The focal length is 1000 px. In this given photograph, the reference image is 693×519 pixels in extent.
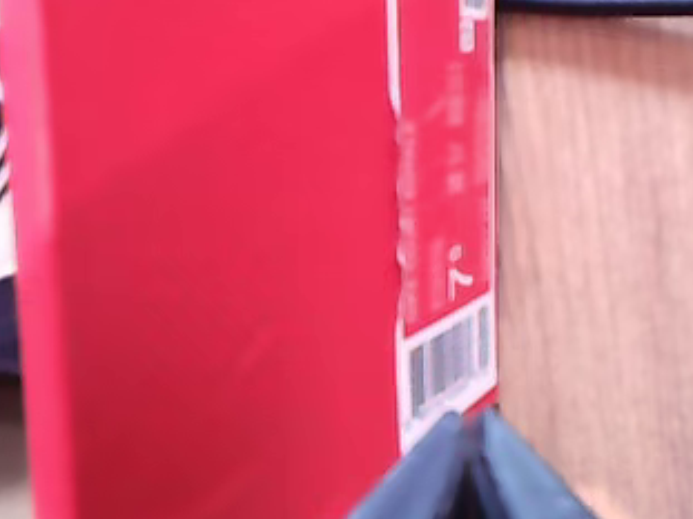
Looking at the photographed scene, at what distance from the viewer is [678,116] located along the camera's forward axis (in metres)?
0.18

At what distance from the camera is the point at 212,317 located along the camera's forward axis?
120 mm

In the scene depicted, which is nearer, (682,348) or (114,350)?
(114,350)

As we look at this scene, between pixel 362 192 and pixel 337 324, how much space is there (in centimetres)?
2.0

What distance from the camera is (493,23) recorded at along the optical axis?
190 millimetres

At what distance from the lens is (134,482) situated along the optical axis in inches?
4.34

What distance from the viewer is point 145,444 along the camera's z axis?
0.366 ft

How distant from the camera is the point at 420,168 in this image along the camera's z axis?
16.5 centimetres

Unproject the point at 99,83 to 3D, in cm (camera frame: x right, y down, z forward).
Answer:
(-2.4, -1.7, 10.1)

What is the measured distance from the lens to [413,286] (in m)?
0.17

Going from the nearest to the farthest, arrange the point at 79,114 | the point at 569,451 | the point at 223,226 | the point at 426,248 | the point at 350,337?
the point at 79,114 → the point at 223,226 → the point at 350,337 → the point at 426,248 → the point at 569,451

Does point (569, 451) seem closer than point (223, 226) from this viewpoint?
No

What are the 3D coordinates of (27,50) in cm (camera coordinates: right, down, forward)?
(-2.9, -1.9, 9.6)

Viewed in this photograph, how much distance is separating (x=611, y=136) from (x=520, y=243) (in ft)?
0.10

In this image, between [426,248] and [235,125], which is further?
[426,248]

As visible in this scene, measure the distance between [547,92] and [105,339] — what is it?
4.62 inches

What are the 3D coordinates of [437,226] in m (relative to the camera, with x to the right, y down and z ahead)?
(0.016, -0.006, 0.173)

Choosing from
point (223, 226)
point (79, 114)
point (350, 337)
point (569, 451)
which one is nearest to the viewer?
point (79, 114)

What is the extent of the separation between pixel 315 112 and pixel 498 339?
0.290ft

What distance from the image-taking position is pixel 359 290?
15.0 centimetres

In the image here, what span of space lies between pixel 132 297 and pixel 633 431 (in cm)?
12.0

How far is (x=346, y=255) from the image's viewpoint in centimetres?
14.6

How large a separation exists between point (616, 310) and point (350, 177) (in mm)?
74
